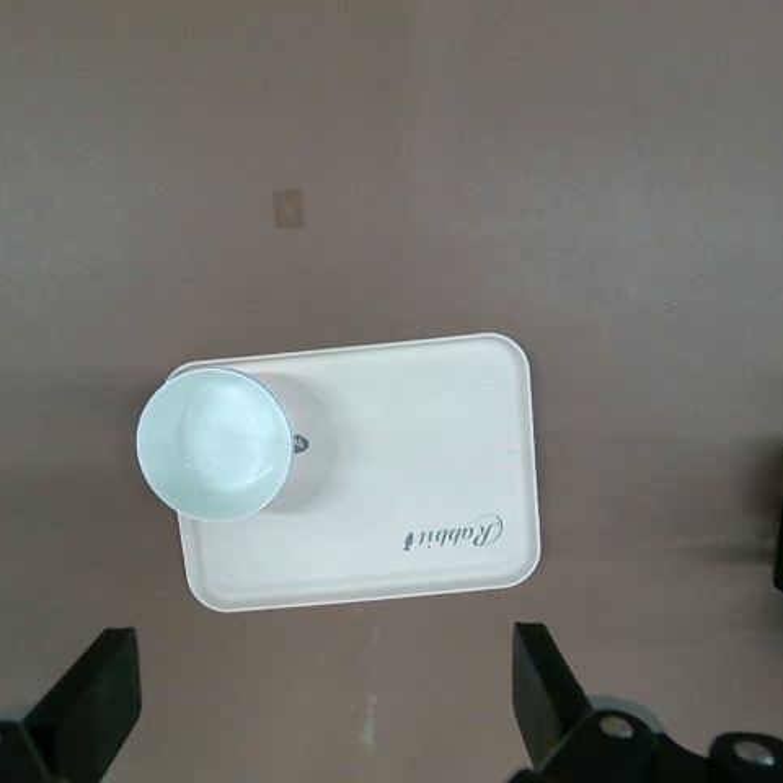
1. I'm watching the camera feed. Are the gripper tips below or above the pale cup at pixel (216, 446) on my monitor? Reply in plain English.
In the picture, the gripper tips are below the pale cup at pixel (216, 446).
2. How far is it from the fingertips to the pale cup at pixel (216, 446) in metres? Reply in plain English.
Distance from the claw tips to the pale cup at pixel (216, 446) is estimated at 0.377 m.
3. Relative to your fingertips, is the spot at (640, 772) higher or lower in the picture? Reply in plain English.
In the picture, the spot at (640, 772) appears lower than the fingertips.
